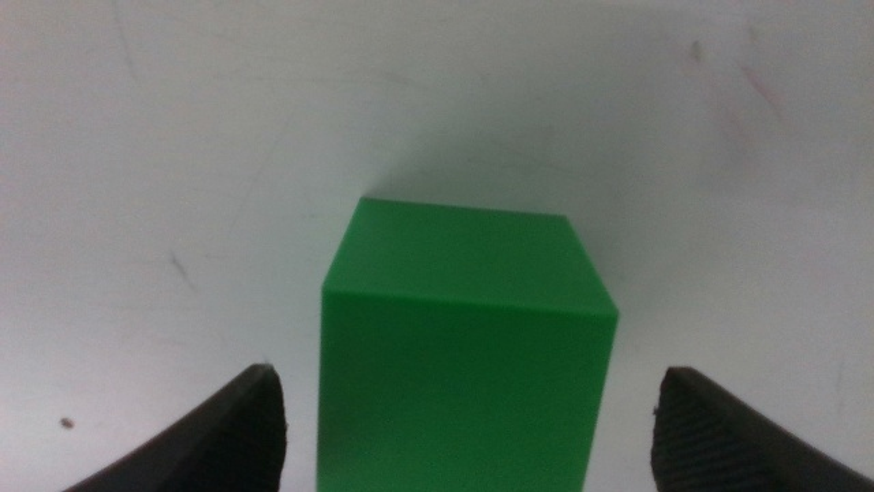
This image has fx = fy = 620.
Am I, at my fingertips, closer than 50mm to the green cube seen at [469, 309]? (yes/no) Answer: Yes
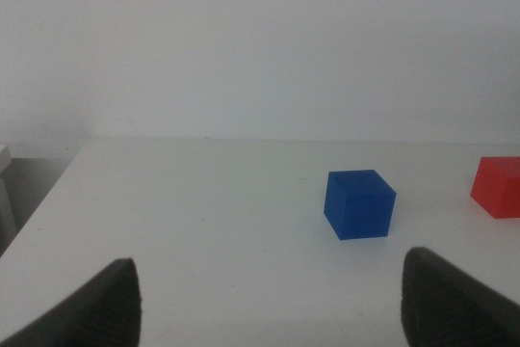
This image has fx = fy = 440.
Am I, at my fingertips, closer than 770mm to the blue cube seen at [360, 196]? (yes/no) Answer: Yes
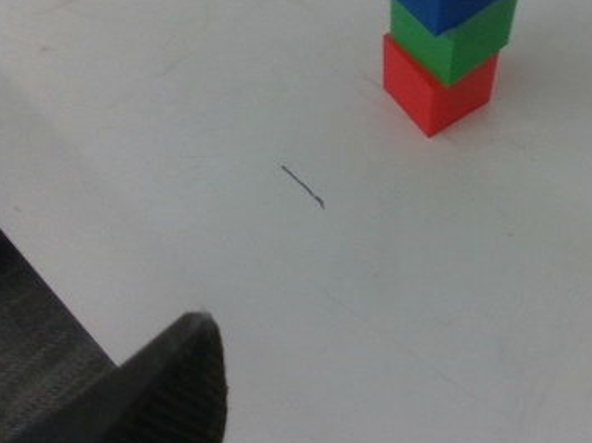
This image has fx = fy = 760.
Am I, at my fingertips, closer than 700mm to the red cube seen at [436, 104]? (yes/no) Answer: Yes
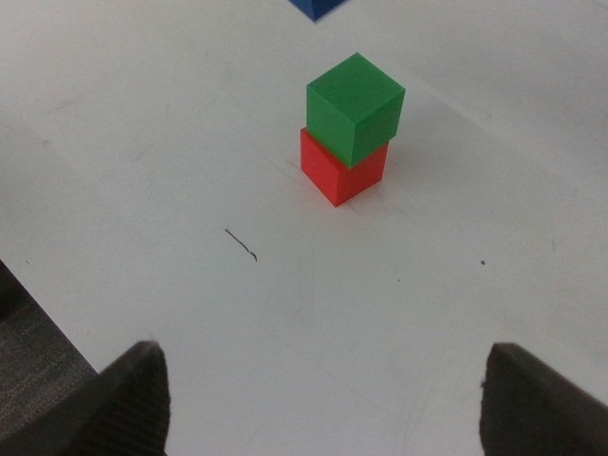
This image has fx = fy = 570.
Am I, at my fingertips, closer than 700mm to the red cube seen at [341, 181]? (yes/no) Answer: Yes
